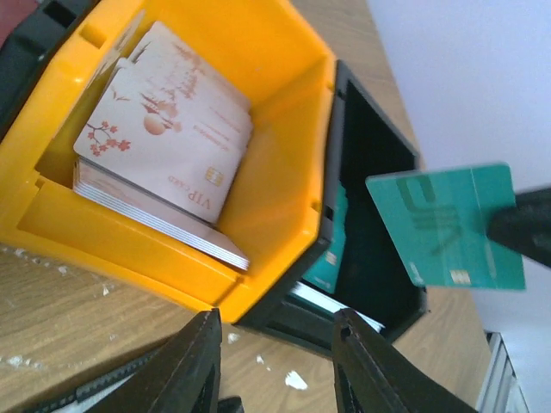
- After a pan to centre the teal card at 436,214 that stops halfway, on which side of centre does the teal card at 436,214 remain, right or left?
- Right
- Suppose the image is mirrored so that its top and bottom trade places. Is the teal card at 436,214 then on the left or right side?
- Right
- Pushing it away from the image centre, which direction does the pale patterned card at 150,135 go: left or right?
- Left
